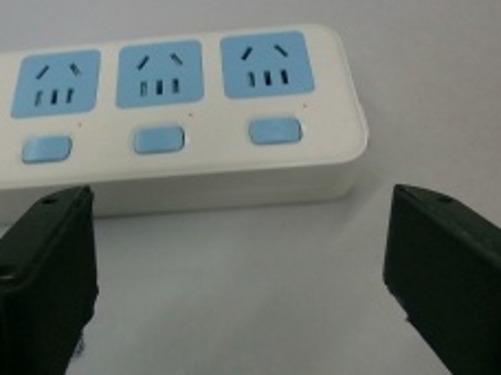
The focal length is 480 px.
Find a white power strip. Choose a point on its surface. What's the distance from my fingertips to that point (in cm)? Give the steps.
Where the fingertips would meet: at (245, 216), depth ≈ 11.4 cm
White power strip: at (196, 121), depth ≈ 17.7 cm
Ahead = object depth − fingertip depth = 17.7 − 11.4 = 6.3 cm
Right of the fingertips ≈ -1.3 cm
Down from the fingertips ≈ -3.1 cm
Straight-line distance = √(ahead² + right² + down²) = √(6.3² + (-1.3)² + (-3.1)²) = 7.1 cm
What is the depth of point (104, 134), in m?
0.18
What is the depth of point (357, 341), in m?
0.16
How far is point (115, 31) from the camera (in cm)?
25.2
